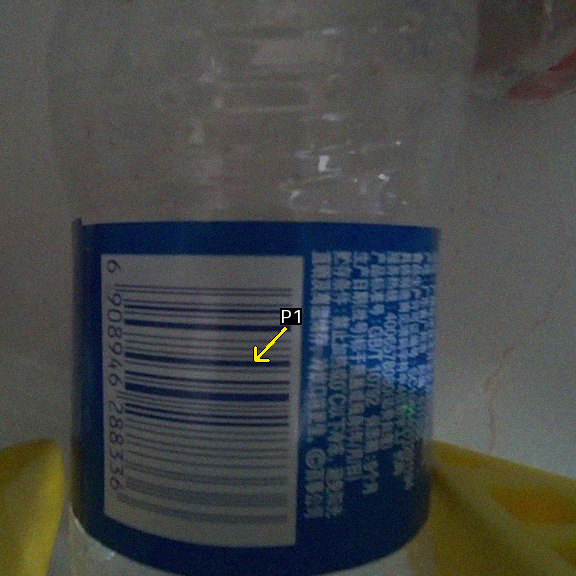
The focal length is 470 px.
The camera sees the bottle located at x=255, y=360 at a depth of 5 cm.
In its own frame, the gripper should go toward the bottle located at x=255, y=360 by 0 cm to the right and 4 cm up.
